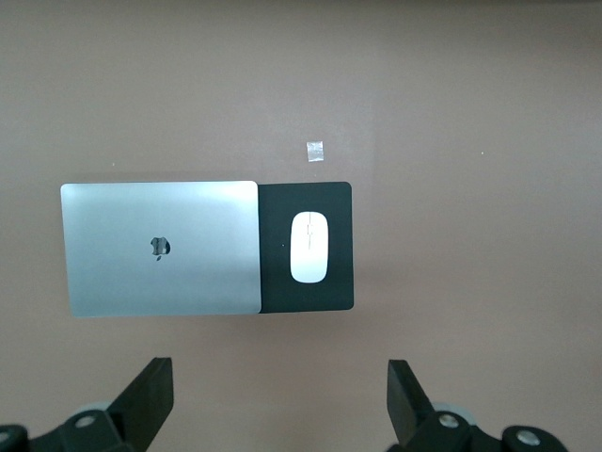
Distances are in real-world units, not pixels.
Euclidean the point at (217, 33)–the point at (61, 371): 60cm
estimated depth of the point at (217, 33): 55cm
the point at (52, 418) range from camera: 60cm
sensor-to-point at (61, 371) distance: 59cm
distance from the point at (283, 410) to the point at (420, 146): 49cm
range to the point at (85, 169): 56cm
